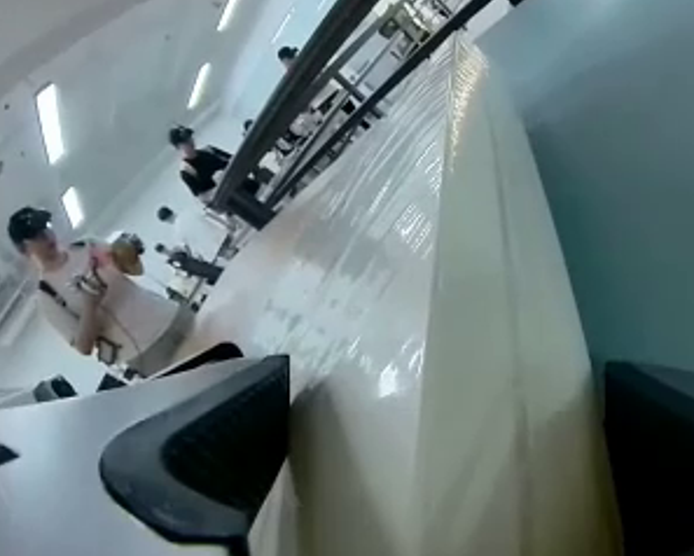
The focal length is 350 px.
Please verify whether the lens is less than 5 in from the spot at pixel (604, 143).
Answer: Nope.
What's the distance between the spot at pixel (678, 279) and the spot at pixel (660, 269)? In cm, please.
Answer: I get 1.0 cm.
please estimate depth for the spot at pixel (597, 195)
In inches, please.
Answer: The spot at pixel (597, 195) sits about 6.0 in away.
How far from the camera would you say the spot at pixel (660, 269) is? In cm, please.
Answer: Close to 10.7 cm.
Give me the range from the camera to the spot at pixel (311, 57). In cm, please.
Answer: It's 82.6 cm away.
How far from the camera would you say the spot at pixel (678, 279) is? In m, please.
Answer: The spot at pixel (678, 279) sits about 0.099 m away.
